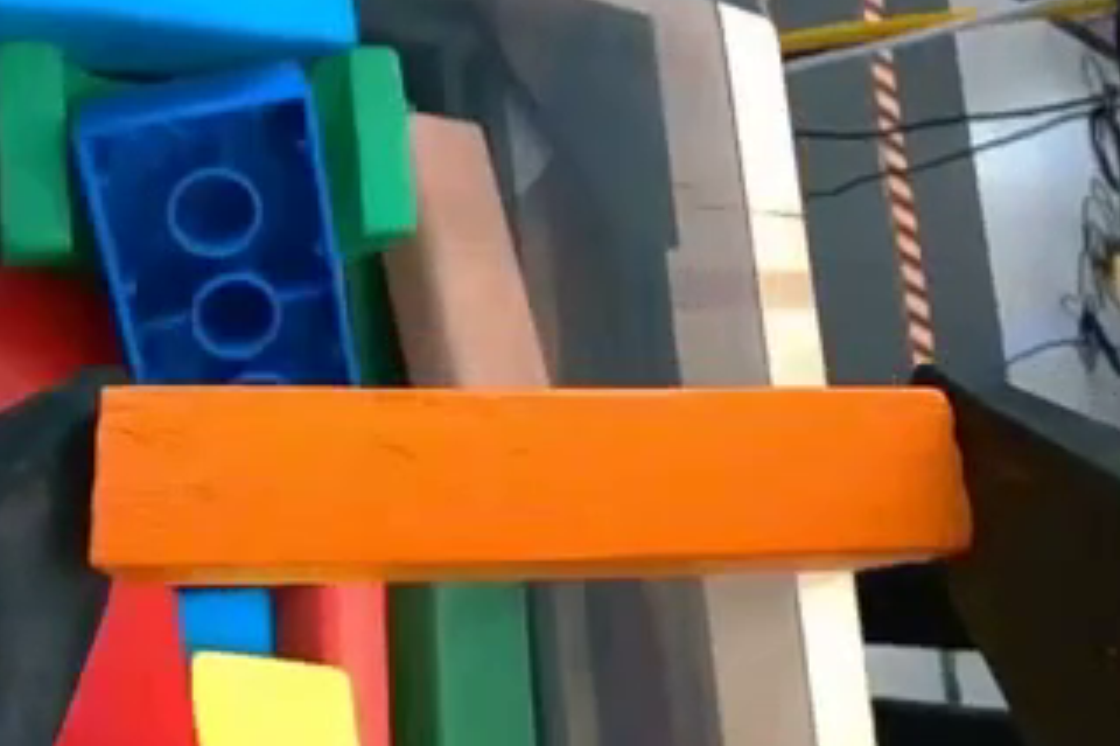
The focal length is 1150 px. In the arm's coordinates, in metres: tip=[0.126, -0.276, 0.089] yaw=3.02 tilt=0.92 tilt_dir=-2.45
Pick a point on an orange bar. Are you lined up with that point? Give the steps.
Orange bar: at (526, 481)
Going straight down, the gripper lands at: (548, 425)
Gap right in the picture ≈ -0.015 m
Gap up in the picture ≈ -0.006 m
Picture right, in the arm's axes = (cos(yaw), sin(yaw)) = (cos(3.02), sin(3.02)) = (-0.993, 0.121)
Picture up, in the arm's axes = (-sin(yaw), cos(yaw)) = (-0.121, -0.993)
Move = gap right × picture right + gap up × picture up = -0.015 × (-0.993, 0.121) + (-0.006) × (-0.121, -0.993) = (0.016, 0.004) m
Goal = tip + move = (0.126, -0.276) + (0.016, 0.004) = (0.142, -0.272) m
Length of the move = √(0.016² + 0.004²) = 0.016 m
Lined up (within 0.02 m)? 0.016 < 0.02, so yes
